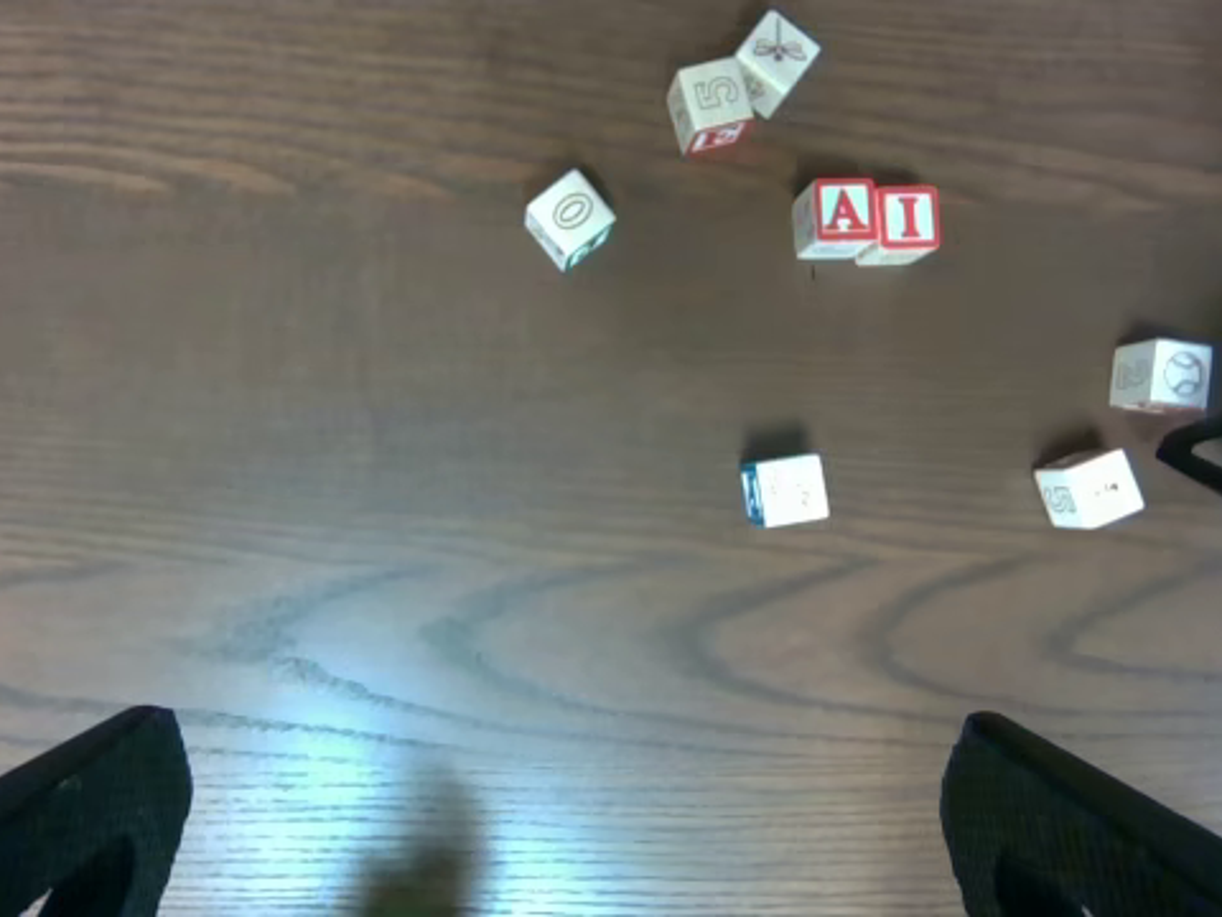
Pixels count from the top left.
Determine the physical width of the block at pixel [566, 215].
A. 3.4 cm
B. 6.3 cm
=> A
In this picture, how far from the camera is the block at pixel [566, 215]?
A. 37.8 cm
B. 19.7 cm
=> A
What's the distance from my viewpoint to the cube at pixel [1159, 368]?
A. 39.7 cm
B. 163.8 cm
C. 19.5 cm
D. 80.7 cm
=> A
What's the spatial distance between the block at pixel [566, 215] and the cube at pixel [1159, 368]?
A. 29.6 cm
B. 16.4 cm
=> A
